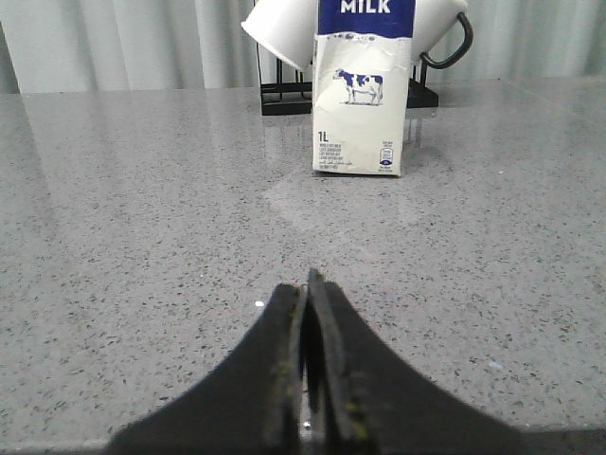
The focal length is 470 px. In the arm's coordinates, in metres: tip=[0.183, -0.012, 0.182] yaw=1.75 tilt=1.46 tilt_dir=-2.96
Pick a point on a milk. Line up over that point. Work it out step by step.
Milk: pixel (363, 37)
Spot straight below the gripper: below the image
Error right in the image ≈ 0.045 m
Error up in the image ≈ 0.272 m
Image right, in the arm's axes = (cos(yaw), sin(yaw)) = (cos(1.75), sin(1.75)) = (-0.178, 0.984)
Image up, in the arm's axes = (-sin(yaw), cos(yaw)) = (-0.984, -0.178)
Move = error right * image right + error up * image up = 0.045 * (-0.178, 0.984) + 0.272 * (-0.984, -0.178) = (-0.276, -0.004) m
Target = tip + move = (0.183, -0.012) + (-0.276, -0.004) = (-0.093, -0.016) m
Distance to move = sqrt((-0.276)^2 + (-0.004)^2) = 0.276 m
Lined up before the move (within 0.02 m)? 0.276 >= 0.02, so no
